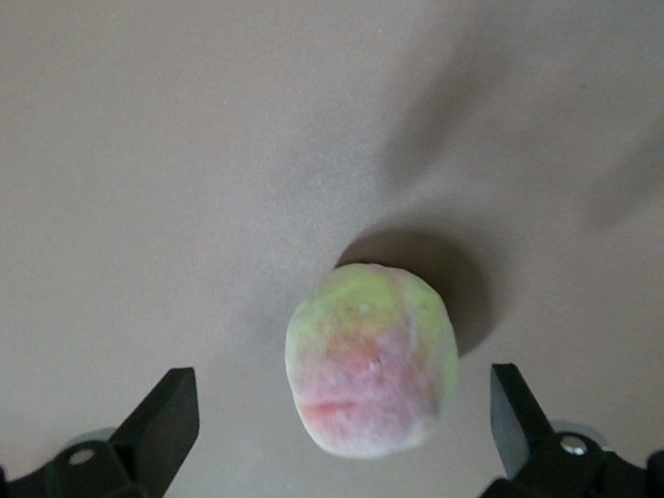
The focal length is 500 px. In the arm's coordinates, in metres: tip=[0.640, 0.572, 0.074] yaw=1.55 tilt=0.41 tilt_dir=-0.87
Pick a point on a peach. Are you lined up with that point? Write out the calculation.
Peach: pixel (372, 359)
Where the gripper would land: (359, 347)
Gap right in the image ≈ 0.005 m
Gap up in the image ≈ -0.004 m
Image right, in the arm's axes = (cos(yaw), sin(yaw)) = (cos(1.55), sin(1.55)) = (0.021, 1.000)
Image up, in the arm's axes = (-sin(yaw), cos(yaw)) = (-1.000, 0.021)
Move = gap right × image right + gap up × image up = 0.005 × (0.021, 1.000) + (-0.004) × (-1.000, 0.021) = (0.004, 0.005) m
New position = tip + move = (0.640, 0.572) + (0.004, 0.005) = (0.644, 0.577) m
Length of the move = √(0.004² + 0.005²) = 0.006 m
Lined up (within 0.02 m)? 0.006 < 0.02, so yes
